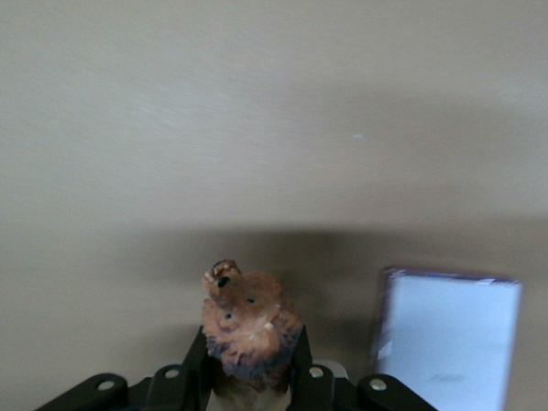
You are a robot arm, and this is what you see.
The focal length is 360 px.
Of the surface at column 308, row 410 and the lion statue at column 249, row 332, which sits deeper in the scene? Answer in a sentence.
I'd go with the lion statue at column 249, row 332.
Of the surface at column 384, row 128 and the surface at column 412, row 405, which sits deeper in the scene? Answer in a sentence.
I'd go with the surface at column 384, row 128.
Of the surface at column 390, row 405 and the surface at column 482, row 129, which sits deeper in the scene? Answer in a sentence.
I'd go with the surface at column 482, row 129.
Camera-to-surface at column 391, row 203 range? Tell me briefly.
Roughly 20.3 cm from the viewpoint.
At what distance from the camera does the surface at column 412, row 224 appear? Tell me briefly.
Estimated at 20.4 cm.
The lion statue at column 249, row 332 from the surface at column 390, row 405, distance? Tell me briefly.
About 5.2 cm, straight-line.
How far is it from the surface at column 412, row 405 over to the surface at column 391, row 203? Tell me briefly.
Straight line: 12.2 cm.
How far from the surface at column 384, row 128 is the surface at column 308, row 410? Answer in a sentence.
My estimate is 15.5 cm.
